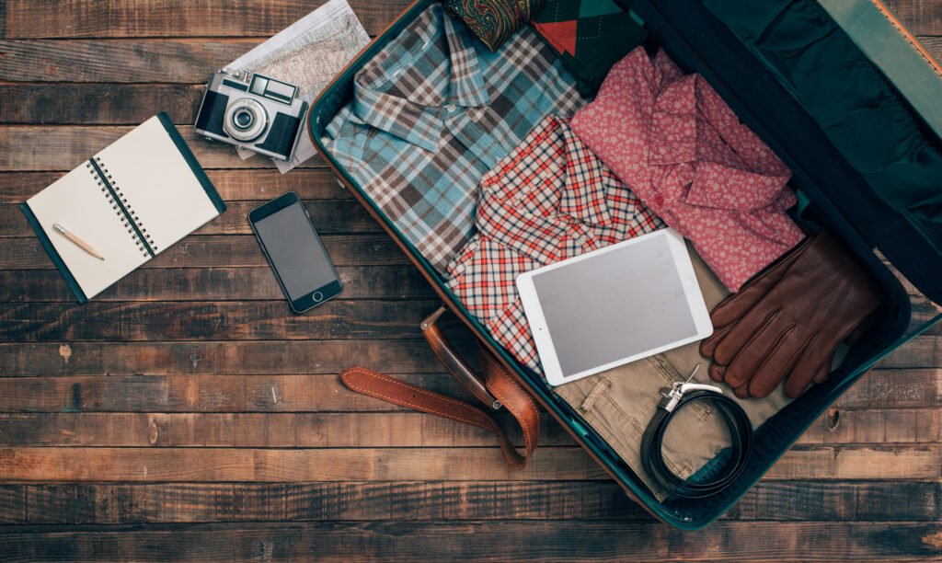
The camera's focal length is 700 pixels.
Q: What's the notebook blank page located at x=158, y=184's width in cm? Number only.
A: 8.7
Q: What's the white tablet located at x=614, y=306's width in cm? Number only.
A: 13.0
Q: What's the folded khaki trousers located at x=641, y=397's width in cm? Number only.
A: 21.6
Q: What's the brown leather glove located at x=791, y=320's width in cm? Number only.
A: 13.0
Q: What's the smartphone located at x=295, y=252's width in cm? Number only.
A: 6.7
Q: How far is the brown leather glove located at x=791, y=320 from me, looking through this camera in cm? Number only.
A: 77.4
Q: What's the physical length of the notebook blank page located at x=158, y=184 in cm? Number only.
A: 14.4
